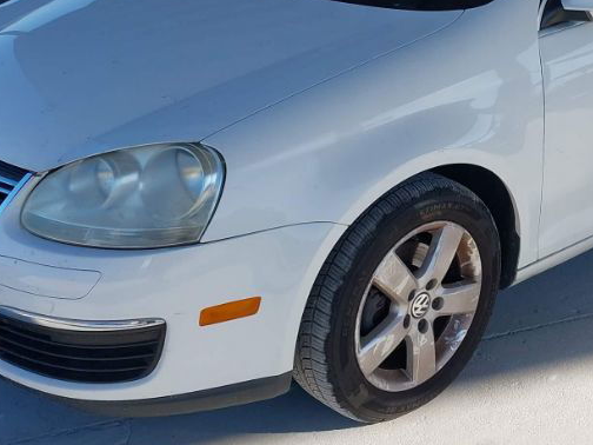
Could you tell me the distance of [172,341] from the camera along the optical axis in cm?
230

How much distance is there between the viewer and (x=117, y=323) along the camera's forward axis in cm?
227

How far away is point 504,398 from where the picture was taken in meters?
2.86

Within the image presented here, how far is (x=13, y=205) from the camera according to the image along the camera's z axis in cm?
236

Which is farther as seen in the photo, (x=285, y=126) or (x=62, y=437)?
(x=62, y=437)

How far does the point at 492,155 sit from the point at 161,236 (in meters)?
0.89

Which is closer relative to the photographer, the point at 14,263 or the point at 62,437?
the point at 14,263

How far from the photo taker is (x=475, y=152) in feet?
8.28

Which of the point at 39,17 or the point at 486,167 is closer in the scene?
the point at 486,167

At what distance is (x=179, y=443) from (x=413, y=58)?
119cm

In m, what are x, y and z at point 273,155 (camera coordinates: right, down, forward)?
(-0.05, -0.15, 2.27)

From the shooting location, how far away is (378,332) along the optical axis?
2589mm

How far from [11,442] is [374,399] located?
0.95 metres

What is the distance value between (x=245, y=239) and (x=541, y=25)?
3.44 feet

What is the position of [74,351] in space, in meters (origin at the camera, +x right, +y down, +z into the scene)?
(-0.49, 0.29, 2.36)

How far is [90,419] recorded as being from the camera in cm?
286

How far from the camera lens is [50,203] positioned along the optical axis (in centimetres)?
233

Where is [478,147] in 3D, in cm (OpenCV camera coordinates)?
(47, -19, 253)

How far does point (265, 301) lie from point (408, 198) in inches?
17.1

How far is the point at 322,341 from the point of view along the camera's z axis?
8.02ft

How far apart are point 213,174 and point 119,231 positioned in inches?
9.5
